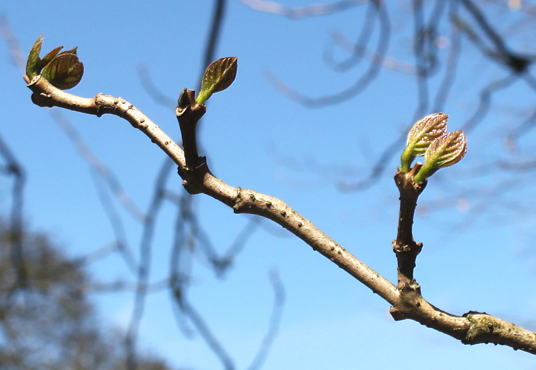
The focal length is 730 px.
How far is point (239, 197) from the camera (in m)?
0.264
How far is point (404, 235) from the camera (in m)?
0.265
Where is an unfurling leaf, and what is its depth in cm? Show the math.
Pixel: (422, 137)
Opposite edges: (402, 169), (442, 113)
Apparent size = sqrt((442 - 402)**2 + (169 - 113)**2) = 69 px
Actual size ~ 2.5 cm
Depth = focal length * actual size / apparent size = 730 * 2.5 / 69 = 26.4 cm
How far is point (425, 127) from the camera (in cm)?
26.4
